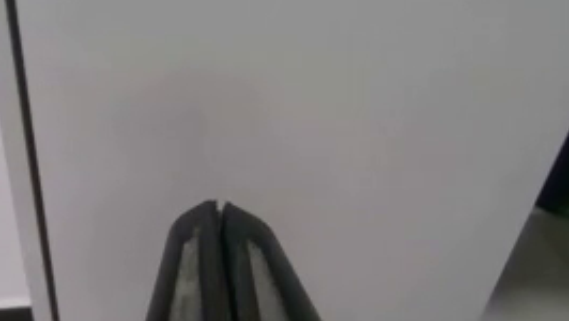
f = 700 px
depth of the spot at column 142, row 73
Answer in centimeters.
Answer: The camera is 25.8cm from the spot at column 142, row 73.
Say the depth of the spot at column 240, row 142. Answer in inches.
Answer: It's roughly 11.4in from the lens.
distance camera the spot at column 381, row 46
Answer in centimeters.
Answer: Estimated at 28.3cm.
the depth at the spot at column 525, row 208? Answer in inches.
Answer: Estimated at 14.2in.
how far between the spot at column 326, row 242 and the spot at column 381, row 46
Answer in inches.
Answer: My estimate is 3.9in.
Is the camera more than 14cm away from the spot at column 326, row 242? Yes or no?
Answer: Yes
